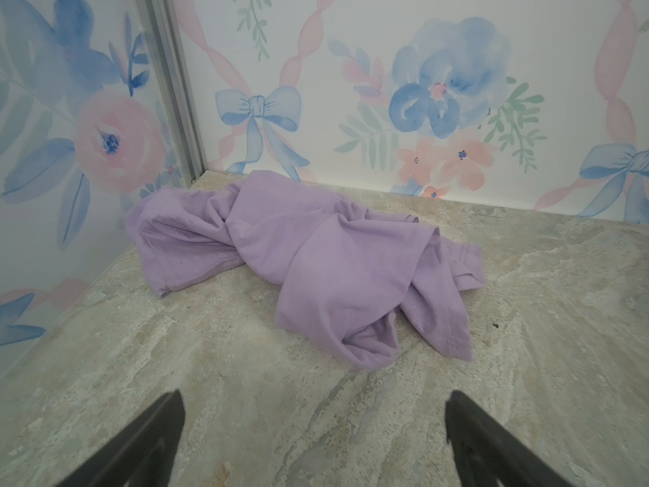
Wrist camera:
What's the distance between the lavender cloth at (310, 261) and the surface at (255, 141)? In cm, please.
~31.1 centimeters
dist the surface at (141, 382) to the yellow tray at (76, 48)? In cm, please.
I don't see the yellow tray anywhere in the frame.
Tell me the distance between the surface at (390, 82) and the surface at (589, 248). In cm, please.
~34.0 centimeters
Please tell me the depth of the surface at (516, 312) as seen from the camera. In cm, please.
~29.0 centimeters
